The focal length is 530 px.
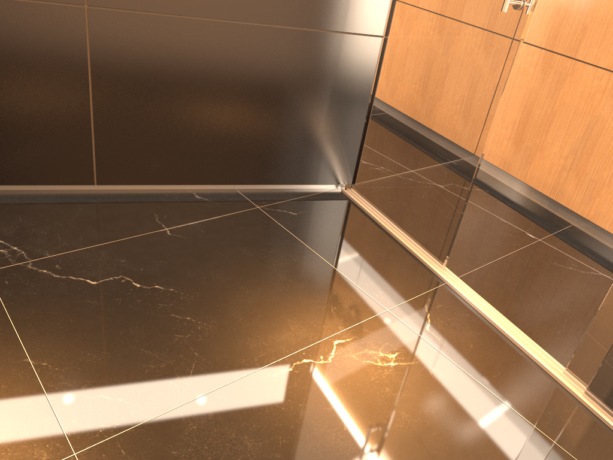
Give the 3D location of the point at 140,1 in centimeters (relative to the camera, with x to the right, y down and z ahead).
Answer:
(-74, -103, 239)

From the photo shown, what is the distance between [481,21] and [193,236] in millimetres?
1620

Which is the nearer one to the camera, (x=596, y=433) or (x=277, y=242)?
(x=596, y=433)

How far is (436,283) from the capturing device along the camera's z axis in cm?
257

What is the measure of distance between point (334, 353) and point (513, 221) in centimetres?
179

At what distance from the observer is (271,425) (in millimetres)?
1712

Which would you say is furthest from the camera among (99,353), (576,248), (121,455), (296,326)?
(576,248)

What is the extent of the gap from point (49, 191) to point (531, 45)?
3.03m

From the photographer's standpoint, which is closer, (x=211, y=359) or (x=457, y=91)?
(x=211, y=359)

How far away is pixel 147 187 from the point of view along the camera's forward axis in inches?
115

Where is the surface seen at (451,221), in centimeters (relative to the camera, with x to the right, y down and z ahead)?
(70, -4, 256)

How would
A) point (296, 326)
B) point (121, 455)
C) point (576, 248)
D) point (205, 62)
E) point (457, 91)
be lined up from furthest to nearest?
point (576, 248) > point (205, 62) > point (457, 91) > point (296, 326) > point (121, 455)

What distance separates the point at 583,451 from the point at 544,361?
0.42 meters

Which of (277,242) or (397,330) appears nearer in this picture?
(397,330)

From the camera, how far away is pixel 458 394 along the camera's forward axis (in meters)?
1.96

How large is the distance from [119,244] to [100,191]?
1.74 feet

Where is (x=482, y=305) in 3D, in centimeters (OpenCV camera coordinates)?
(81, 35, 244)

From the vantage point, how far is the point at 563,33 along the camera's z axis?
322 cm

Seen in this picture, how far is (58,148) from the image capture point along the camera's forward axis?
2618 millimetres

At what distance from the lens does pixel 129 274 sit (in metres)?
2.26

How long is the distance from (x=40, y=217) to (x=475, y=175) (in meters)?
2.05

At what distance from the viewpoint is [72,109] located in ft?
8.34

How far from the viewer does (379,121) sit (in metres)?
2.94
